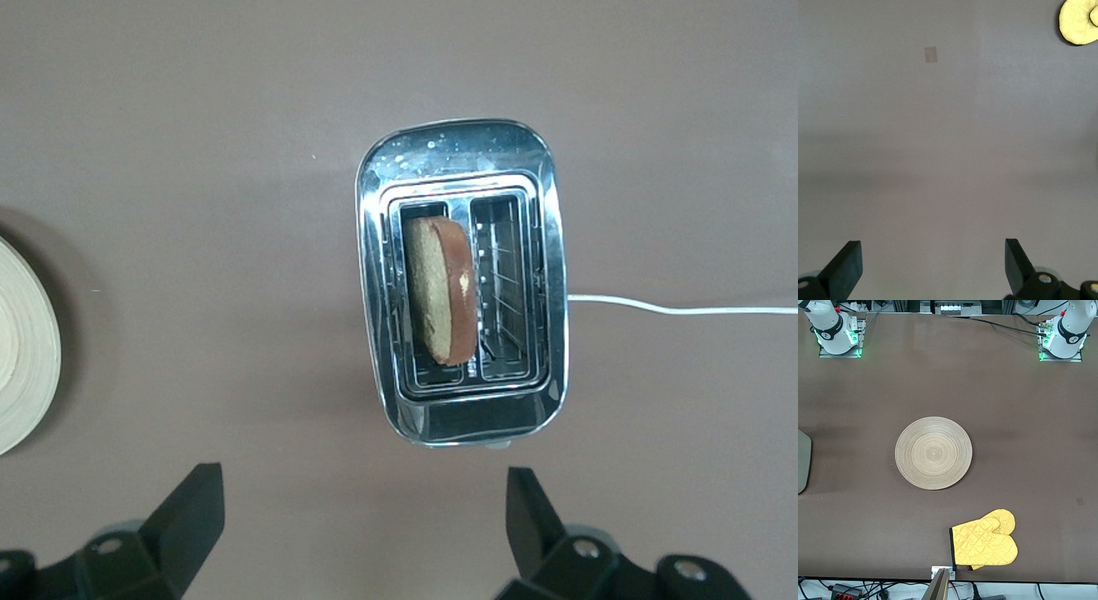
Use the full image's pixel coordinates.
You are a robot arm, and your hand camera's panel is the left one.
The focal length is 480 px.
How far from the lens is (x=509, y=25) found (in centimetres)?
51.1

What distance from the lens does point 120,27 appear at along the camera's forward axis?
1.660 ft

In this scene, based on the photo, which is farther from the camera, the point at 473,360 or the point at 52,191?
the point at 52,191

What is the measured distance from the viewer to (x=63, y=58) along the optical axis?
509mm

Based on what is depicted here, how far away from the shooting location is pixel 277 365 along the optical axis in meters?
0.555

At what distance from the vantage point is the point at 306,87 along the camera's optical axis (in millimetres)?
516

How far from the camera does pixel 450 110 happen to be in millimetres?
522

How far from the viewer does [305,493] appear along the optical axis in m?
0.577

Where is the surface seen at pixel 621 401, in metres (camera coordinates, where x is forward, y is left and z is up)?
(0.569, -0.260, -0.118)

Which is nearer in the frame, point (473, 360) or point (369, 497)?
point (473, 360)

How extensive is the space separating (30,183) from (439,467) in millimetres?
561

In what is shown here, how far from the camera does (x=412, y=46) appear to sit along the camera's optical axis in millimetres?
513

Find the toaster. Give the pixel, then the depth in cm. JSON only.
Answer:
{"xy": [464, 414], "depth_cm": 37.9}

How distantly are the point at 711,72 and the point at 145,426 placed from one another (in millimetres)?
752

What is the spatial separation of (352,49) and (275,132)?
120mm

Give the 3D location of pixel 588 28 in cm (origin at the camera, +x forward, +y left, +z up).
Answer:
(51.3, -20.0, 29.2)

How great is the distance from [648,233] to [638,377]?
0.169 m

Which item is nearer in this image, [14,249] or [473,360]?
[473,360]
